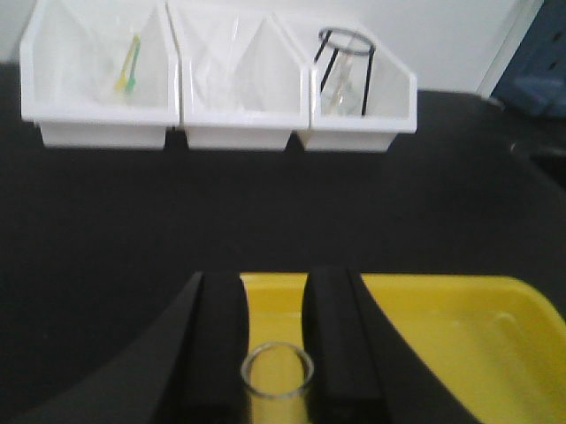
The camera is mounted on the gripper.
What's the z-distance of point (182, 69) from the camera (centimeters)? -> 49.5 cm
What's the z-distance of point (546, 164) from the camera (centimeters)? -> 71.9 cm
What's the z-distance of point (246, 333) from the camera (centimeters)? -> 9.9 cm
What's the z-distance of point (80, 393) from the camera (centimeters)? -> 6.7 cm
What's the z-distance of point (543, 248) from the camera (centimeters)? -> 54.6 cm
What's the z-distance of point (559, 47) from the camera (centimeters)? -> 84.4 cm
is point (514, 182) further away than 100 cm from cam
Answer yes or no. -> no
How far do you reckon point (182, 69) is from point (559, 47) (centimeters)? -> 75.6 cm
